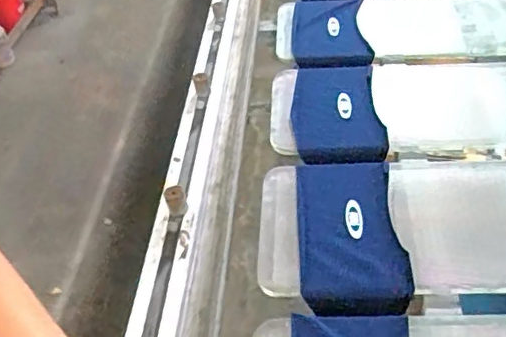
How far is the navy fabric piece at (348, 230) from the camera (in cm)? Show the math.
Edges: (354, 163), (354, 315)
Real span ≈ 19.0 cm
Span in the image = 315 − 163 = 152 px
Focal length ≈ 590 px
Depth = focal length × real span ÷ span in the image = 590 × 19.0 ÷ 152 = 73.8 cm
